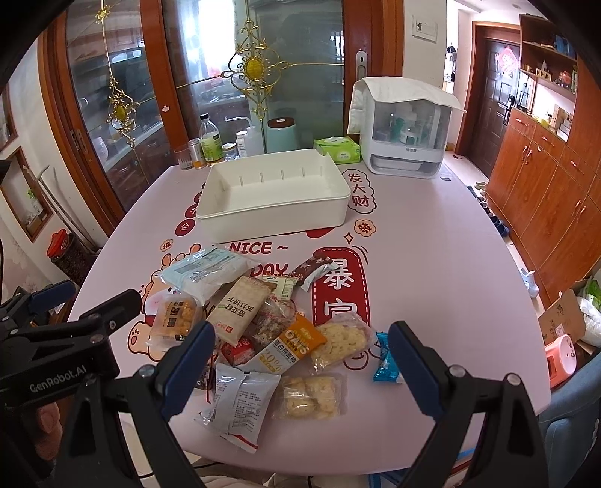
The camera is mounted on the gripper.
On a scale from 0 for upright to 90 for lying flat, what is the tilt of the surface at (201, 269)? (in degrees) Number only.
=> 61
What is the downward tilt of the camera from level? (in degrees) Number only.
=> 47
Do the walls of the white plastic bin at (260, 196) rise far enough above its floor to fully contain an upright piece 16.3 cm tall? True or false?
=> False.
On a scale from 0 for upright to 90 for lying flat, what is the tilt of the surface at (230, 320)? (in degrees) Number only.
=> 81
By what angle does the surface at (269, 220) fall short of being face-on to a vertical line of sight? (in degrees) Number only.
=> 85
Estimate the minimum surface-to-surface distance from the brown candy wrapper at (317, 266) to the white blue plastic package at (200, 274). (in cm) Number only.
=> 6.3
